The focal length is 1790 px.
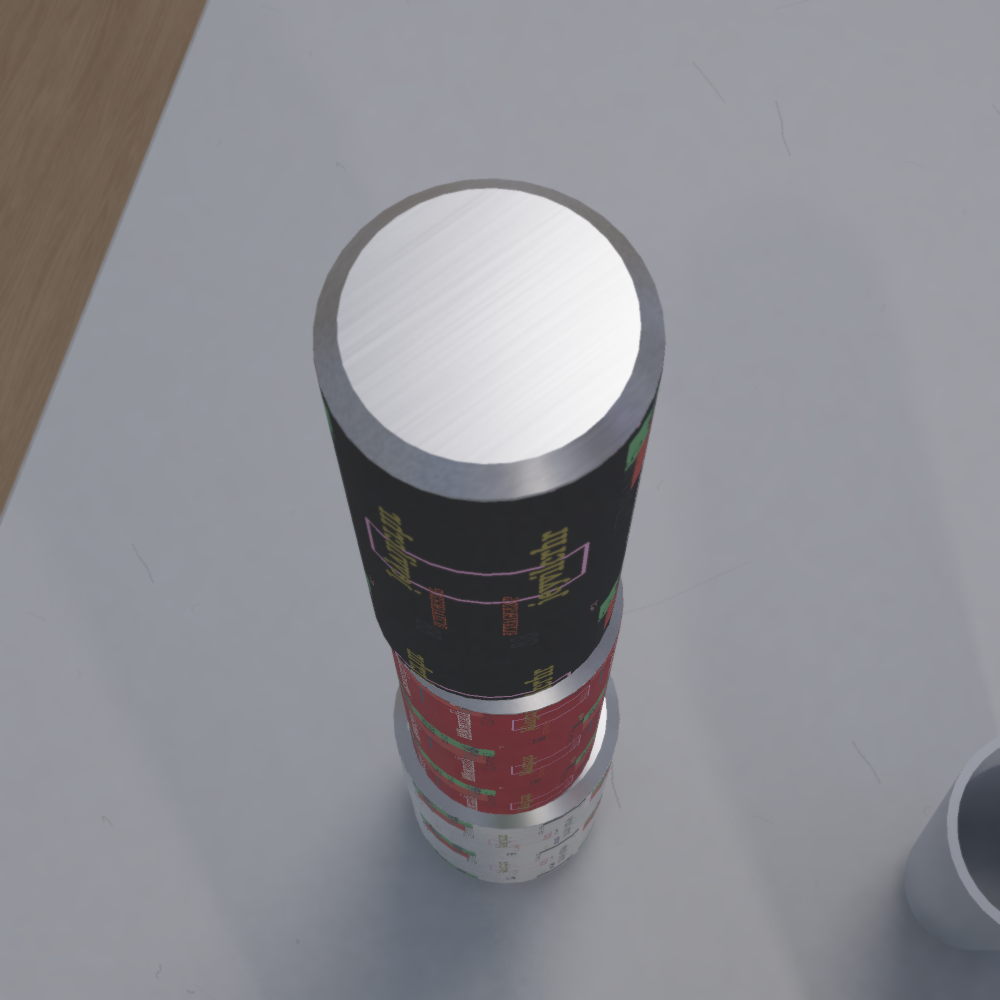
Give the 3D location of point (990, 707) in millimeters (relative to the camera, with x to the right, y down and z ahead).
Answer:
(176, 75, 643)

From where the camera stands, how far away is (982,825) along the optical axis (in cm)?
62.3

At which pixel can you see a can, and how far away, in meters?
(490,425), 0.259 meters

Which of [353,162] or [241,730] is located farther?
[353,162]

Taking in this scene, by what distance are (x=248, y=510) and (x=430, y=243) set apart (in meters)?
0.41

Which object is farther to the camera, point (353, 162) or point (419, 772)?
point (353, 162)

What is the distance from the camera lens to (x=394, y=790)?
63.3 centimetres

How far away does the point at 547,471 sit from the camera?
25.9 cm

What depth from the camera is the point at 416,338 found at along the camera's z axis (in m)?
0.26

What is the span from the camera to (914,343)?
2.268ft

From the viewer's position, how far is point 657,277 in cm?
70.1

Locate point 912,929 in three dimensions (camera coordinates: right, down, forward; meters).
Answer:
(0.142, 0.148, 0.616)

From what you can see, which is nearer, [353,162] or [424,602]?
[424,602]

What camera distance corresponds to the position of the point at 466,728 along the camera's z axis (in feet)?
1.33

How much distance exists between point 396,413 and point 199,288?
457mm

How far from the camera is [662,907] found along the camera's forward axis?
0.62 metres

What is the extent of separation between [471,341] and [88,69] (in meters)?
1.45

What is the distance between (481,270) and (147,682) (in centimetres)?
41.1
